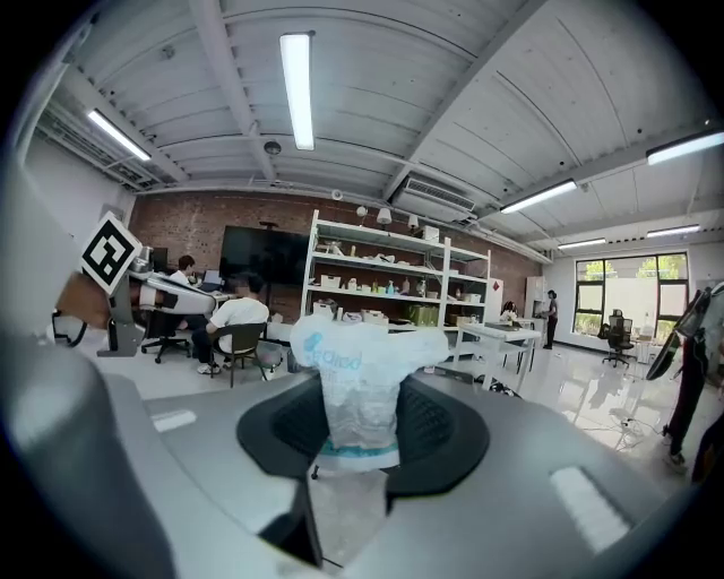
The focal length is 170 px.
Operator: Need depth of pixel <425, 204> from the camera. Reply in plain English.
Robot: About 8.2 feet.
Operator: Need depth of pixel <412, 258> from the camera. Reply in plain English.
Robot: About 9.5 feet.
Operator: Need depth of pixel <282, 290> from the camera. Reply in plain English.
Robot: About 8.2 feet.
